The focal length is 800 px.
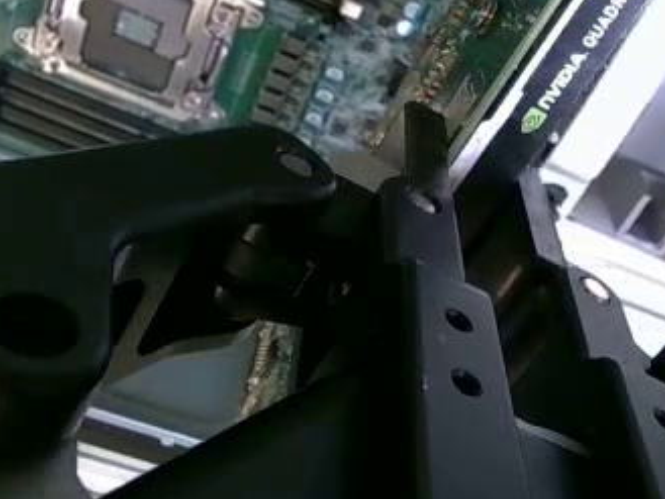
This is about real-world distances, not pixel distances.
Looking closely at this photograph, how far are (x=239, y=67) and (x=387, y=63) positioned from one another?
0.231ft

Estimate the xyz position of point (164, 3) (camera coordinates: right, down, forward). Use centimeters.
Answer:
(-7.5, -11.2, 36.8)

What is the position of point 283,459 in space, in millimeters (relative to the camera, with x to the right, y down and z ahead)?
(-4, 19, 75)

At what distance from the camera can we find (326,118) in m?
0.396

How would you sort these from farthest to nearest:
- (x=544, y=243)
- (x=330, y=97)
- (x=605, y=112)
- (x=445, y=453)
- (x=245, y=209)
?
(x=330, y=97)
(x=605, y=112)
(x=544, y=243)
(x=245, y=209)
(x=445, y=453)

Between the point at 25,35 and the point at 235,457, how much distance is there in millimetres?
360

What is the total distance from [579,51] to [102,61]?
1.011 feet

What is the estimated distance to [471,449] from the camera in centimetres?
7.3

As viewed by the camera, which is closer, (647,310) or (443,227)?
(443,227)

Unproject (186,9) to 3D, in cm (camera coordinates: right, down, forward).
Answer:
(-6.6, -11.0, 36.8)

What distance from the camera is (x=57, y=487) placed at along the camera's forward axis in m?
0.070

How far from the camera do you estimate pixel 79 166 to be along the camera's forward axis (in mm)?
89

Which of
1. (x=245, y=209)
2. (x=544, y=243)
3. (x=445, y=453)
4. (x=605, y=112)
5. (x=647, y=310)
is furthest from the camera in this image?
(x=647, y=310)

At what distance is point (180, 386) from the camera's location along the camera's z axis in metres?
0.342

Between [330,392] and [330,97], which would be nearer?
[330,392]

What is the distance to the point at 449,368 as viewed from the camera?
8.2 cm

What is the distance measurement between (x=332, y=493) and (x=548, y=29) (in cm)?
8.2

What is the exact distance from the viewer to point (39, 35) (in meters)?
0.381

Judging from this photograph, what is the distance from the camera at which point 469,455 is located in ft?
0.236

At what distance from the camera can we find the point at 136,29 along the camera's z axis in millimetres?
377

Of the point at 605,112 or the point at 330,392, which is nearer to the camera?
the point at 330,392

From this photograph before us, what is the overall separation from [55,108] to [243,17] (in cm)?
10.8

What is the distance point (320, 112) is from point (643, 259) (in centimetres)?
21.2
